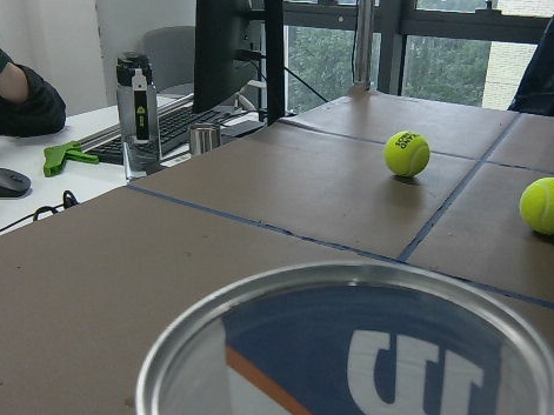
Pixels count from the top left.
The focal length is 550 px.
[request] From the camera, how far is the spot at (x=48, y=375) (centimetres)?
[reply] 41.2
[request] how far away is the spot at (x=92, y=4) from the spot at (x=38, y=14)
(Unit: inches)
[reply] 12.3
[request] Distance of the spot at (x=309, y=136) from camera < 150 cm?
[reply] Yes.
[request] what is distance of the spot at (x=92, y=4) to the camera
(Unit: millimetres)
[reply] 2202
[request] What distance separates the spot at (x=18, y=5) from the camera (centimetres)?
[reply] 236.3
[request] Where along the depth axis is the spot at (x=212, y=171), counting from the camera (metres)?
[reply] 0.823
